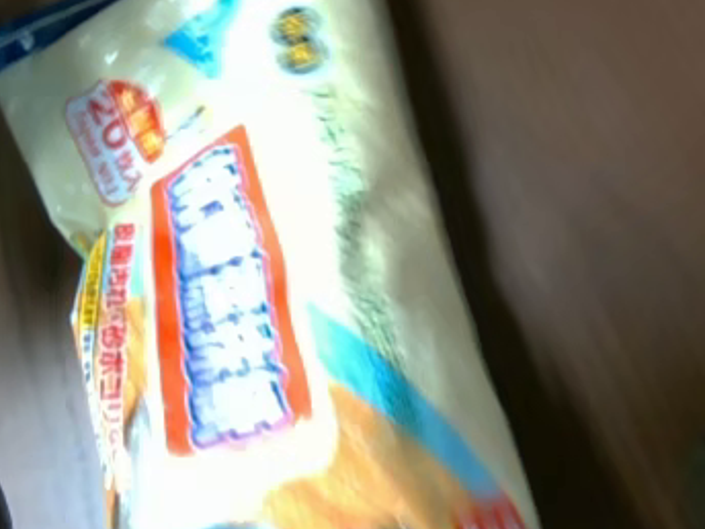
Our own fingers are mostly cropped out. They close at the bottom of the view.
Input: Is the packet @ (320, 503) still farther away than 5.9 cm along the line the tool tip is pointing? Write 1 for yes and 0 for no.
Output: 0
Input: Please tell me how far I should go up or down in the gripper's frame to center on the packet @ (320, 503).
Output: 4.0 cm down
